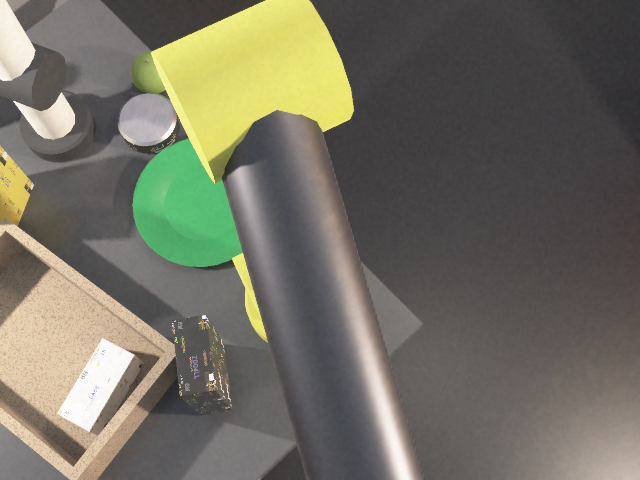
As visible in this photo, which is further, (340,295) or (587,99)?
(587,99)

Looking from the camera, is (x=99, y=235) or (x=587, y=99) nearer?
(x=99, y=235)

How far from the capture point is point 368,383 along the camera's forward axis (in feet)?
1.940

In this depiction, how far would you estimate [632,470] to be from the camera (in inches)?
77.67

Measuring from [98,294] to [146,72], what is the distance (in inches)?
13.21

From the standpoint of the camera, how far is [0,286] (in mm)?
1183

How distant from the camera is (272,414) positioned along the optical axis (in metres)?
1.122

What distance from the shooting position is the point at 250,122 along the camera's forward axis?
602 millimetres

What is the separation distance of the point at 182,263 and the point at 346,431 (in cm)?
63.6

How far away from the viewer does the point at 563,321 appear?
6.854 feet

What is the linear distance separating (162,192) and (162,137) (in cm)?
7.8

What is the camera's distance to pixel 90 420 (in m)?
1.066

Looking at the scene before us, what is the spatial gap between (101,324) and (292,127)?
65.0cm

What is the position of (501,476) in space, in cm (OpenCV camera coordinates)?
(41.5, 54.1, 197.4)

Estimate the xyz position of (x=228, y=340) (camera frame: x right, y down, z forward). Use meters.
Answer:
(-0.123, 0.135, 1.156)

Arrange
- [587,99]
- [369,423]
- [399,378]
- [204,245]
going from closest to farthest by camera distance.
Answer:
1. [369,423]
2. [204,245]
3. [399,378]
4. [587,99]

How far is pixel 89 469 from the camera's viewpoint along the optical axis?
1047mm
